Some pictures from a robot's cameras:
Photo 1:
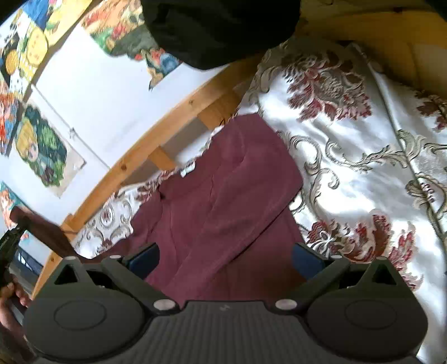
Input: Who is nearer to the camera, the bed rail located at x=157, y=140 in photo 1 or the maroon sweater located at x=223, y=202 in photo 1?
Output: The maroon sweater is in front.
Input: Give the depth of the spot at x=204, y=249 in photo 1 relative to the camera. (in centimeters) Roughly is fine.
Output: It's roughly 34cm from the lens.
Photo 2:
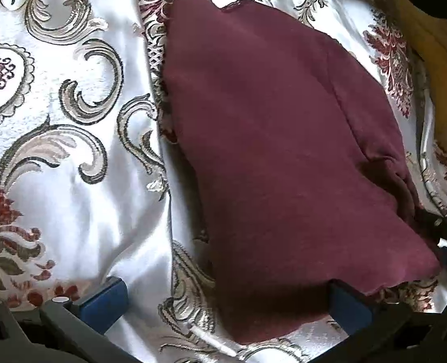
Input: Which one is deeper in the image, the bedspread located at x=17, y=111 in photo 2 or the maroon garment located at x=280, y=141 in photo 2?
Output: My answer is the maroon garment.
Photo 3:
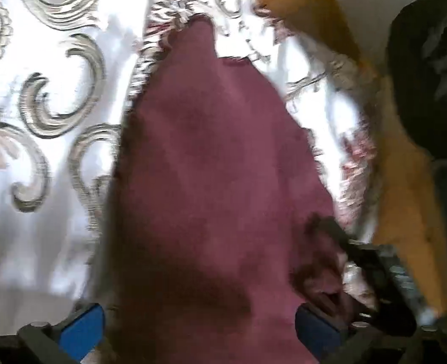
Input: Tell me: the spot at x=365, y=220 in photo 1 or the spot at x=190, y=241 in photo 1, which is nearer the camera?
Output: Pretty sure it's the spot at x=365, y=220 in photo 1.
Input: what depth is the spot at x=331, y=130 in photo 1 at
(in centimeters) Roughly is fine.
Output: Roughly 26cm.
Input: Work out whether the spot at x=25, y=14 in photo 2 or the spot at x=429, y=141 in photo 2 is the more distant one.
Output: That's the spot at x=429, y=141 in photo 2.
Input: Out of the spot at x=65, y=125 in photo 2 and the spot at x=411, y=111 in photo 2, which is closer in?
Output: The spot at x=65, y=125 in photo 2.
